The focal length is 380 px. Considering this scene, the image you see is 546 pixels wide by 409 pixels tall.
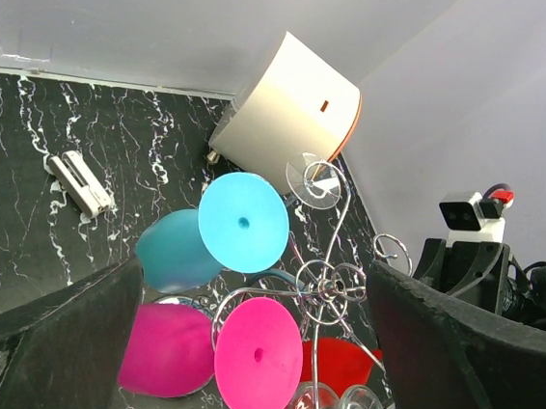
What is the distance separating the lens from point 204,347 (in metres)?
0.28

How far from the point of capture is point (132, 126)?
0.67m

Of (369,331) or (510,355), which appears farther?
(369,331)

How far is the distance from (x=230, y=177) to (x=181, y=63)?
0.54m

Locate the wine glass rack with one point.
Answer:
(326, 287)

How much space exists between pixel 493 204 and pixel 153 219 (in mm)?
477

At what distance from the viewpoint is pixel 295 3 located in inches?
28.00

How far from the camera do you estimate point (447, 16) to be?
866 mm

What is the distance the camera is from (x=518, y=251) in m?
0.77

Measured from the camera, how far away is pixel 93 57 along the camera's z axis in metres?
0.64

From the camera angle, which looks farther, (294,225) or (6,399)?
(294,225)

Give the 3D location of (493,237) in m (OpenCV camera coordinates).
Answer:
(0.238, 0.036, 0.415)

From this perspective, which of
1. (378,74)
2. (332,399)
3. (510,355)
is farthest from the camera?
(378,74)

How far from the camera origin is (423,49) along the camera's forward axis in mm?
910

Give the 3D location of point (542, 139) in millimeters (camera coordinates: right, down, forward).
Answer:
(509, -123, 732)

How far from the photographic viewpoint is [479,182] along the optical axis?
820mm

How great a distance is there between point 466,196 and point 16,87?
65.2 centimetres

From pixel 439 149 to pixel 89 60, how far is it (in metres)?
0.75
